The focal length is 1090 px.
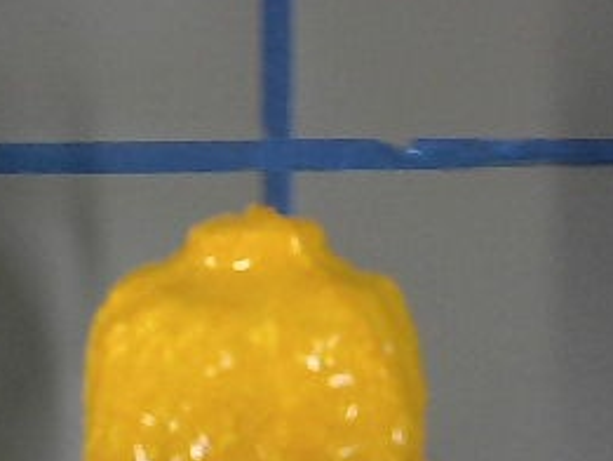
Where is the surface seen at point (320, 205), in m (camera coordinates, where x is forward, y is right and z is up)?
(0.345, 0.004, 0.008)

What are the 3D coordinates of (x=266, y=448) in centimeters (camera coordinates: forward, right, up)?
(12.7, -0.5, -2.5)

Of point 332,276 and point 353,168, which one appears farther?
point 353,168

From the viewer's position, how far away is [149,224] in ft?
1.123

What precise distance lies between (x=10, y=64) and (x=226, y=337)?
0.235m

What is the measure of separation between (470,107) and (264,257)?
0.719ft

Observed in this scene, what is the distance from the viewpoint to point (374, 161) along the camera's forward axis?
0.346m

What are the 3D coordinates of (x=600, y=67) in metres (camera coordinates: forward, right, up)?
(0.349, 0.088, 0.049)

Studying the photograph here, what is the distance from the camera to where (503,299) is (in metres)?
0.348

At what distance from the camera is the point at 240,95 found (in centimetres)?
34.4

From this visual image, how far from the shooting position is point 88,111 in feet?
1.120

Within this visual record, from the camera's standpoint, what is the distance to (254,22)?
0.344 m

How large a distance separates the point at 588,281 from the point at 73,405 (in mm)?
166

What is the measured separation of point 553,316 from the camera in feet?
1.145

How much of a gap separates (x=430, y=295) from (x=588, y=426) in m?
0.064

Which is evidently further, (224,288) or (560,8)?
(560,8)

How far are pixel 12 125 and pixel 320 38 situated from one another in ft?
0.330

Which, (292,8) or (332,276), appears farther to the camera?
(292,8)

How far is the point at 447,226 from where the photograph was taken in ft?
1.139

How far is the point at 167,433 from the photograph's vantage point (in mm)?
127

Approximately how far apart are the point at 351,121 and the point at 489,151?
0.143ft
